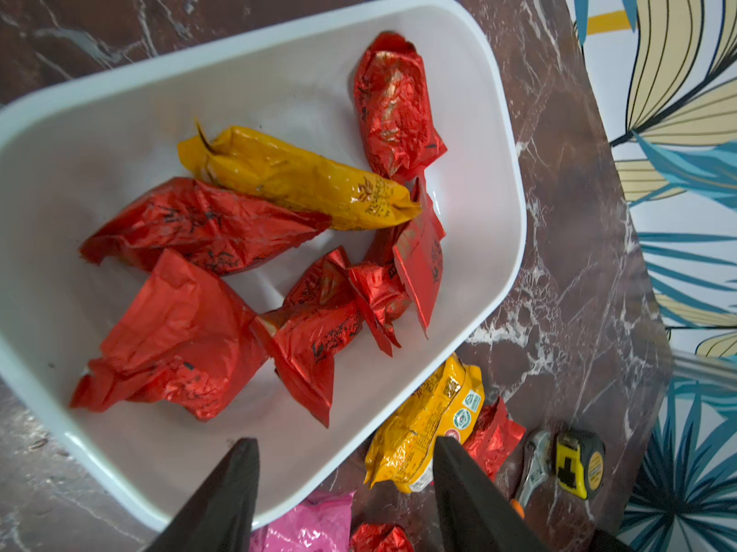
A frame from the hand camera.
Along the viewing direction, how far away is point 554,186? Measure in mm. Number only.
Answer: 355
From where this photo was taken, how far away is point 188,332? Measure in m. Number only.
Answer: 0.105
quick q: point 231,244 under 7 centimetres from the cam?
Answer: No.
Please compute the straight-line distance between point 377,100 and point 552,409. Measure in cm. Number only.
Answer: 40.0
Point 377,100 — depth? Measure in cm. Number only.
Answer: 17.9
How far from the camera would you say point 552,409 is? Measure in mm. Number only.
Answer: 401
